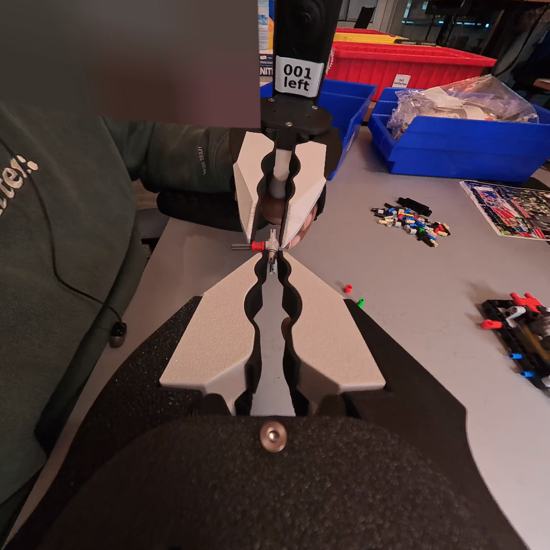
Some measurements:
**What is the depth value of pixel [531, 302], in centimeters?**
23.3 centimeters.

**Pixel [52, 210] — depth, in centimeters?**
16.4 centimeters.

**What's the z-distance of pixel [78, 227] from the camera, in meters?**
0.181 meters.

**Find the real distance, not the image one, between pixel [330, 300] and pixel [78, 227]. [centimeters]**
20.3 centimeters.

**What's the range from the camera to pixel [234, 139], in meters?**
0.181 meters.

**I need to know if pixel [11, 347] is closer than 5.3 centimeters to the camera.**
Nope.

